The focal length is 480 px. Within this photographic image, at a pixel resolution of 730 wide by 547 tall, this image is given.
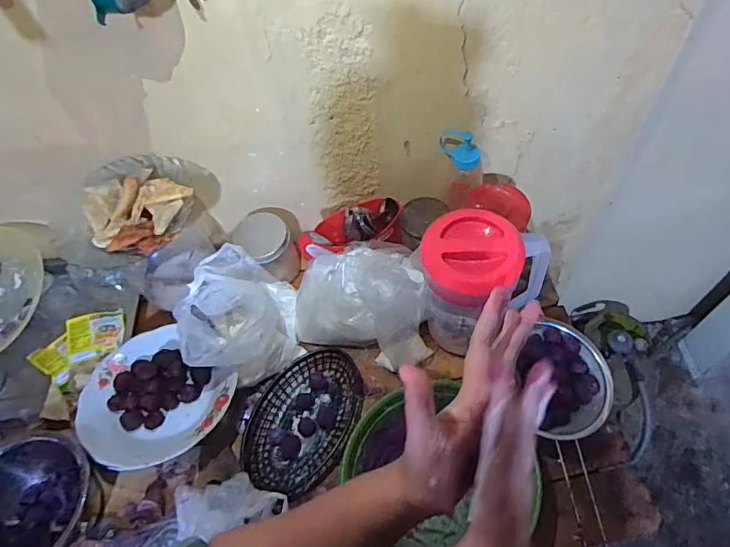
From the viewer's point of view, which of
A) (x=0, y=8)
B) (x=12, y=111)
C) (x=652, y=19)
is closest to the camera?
(x=0, y=8)

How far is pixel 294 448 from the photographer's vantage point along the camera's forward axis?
706 mm

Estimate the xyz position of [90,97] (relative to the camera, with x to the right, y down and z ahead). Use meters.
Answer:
(-0.361, -0.234, 0.681)

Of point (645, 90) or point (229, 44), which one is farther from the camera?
point (645, 90)

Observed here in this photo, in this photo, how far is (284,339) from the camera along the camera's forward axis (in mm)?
767

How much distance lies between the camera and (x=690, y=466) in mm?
1340

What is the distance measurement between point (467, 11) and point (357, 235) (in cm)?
35.8

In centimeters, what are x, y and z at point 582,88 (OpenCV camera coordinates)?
(34.0, -28.9, 72.0)

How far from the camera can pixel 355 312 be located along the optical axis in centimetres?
72.3

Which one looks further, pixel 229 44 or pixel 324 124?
pixel 324 124

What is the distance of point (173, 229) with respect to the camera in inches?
26.74

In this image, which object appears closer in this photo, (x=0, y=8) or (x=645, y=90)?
(x=0, y=8)

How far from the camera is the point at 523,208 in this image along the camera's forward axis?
28.41 inches

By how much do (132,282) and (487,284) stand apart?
0.612 meters

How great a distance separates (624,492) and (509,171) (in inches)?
21.43

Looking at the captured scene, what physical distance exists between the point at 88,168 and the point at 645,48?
0.850 metres

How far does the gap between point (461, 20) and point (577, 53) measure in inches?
7.50

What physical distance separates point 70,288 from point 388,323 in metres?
0.572

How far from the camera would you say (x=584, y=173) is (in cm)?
88.0

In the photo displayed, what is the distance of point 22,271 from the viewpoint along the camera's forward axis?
0.837 metres

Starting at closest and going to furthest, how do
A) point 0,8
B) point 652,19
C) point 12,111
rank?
point 0,8 < point 652,19 < point 12,111

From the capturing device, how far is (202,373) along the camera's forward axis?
727 millimetres

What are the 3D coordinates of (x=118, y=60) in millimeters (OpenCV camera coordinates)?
(-301, -263, 630)
